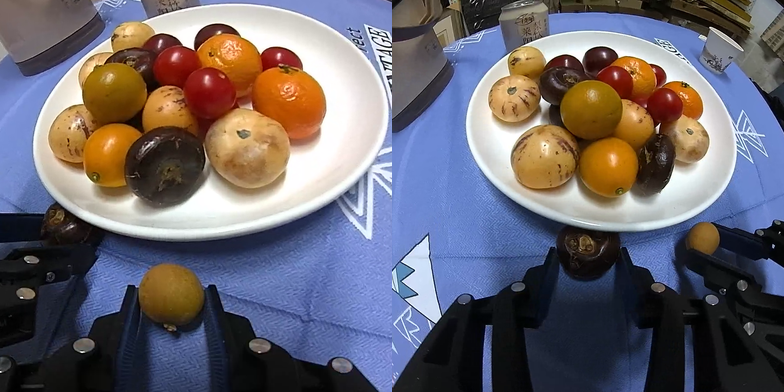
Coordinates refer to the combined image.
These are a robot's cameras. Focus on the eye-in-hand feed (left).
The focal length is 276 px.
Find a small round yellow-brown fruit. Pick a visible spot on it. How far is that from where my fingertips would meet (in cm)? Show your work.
Where the fingertips would meet: at (172, 302), depth ≈ 12.9 cm
Small round yellow-brown fruit: at (172, 296), depth ≈ 10.7 cm
Forward = object depth − fingertip depth = 10.7 − 12.9 = -2.2 cm
Right of the fingertips ≈ 0.0 cm
Down from the fingertips ≈ -0.8 cm
Distance = √(forward² + right² + down²) = √((-2.2)² + 0.0² + (-0.8)²) = 2.3 cm
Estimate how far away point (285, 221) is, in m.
0.10
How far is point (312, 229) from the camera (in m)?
0.13
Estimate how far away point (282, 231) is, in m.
0.14
